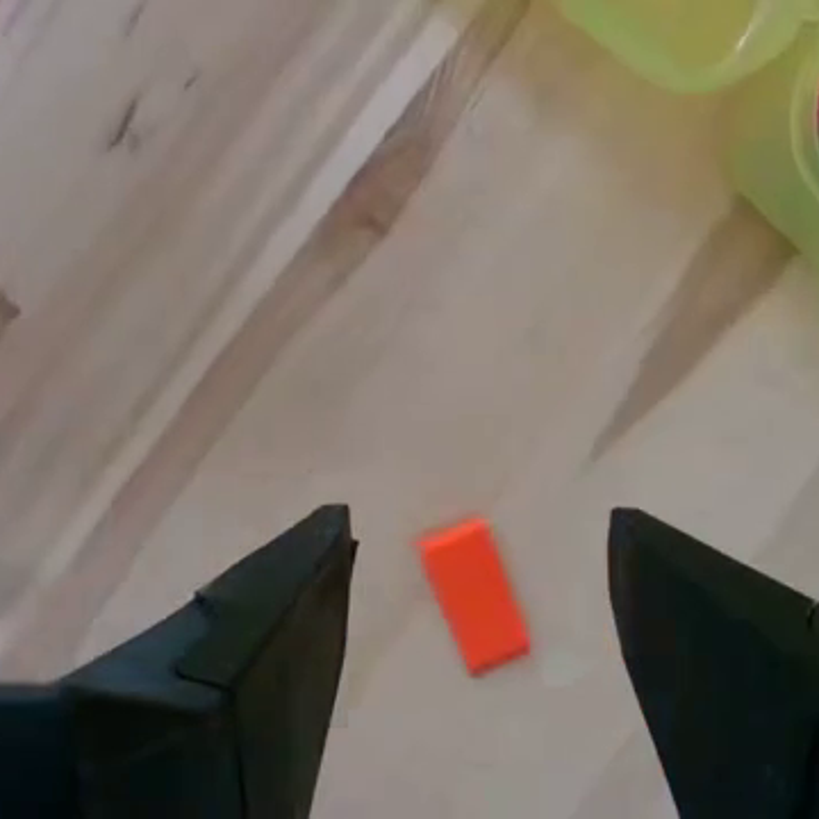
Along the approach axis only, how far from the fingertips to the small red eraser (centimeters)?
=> 8.6 centimeters from the fingertips.
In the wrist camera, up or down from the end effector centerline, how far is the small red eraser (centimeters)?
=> Go 6.2 centimeters down.
